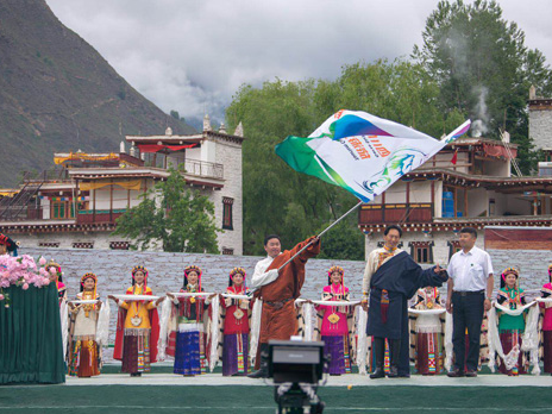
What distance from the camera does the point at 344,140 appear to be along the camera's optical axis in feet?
42.3

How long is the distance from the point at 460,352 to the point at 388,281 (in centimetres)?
129

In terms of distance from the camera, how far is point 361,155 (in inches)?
499

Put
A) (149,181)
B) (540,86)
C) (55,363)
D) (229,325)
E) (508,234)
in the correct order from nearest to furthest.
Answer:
(55,363), (229,325), (508,234), (149,181), (540,86)

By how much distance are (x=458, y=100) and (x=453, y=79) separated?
6.23 feet

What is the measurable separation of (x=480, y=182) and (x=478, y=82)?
1786cm

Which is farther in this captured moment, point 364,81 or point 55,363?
point 364,81

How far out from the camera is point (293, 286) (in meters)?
12.9

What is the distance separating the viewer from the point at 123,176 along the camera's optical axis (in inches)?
2099

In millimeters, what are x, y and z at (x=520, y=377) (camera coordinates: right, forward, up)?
(3182, 13416, -2222)

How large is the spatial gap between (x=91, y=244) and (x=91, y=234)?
53 centimetres

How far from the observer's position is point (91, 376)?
14.9 meters

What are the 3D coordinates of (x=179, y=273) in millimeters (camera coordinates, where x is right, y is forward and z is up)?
(-2492, 26638, -1697)

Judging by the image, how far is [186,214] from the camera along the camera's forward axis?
4677cm

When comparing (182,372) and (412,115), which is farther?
(412,115)

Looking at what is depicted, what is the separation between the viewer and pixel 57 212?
6321 centimetres

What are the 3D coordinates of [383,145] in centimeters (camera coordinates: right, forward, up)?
(133, 1277, 76)

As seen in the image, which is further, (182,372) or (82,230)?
(82,230)

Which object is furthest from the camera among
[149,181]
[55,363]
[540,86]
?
[540,86]

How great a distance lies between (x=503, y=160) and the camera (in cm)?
5569

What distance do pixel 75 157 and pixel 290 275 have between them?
188 ft

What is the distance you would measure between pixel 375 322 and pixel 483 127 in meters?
53.1

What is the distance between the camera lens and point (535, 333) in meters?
14.5
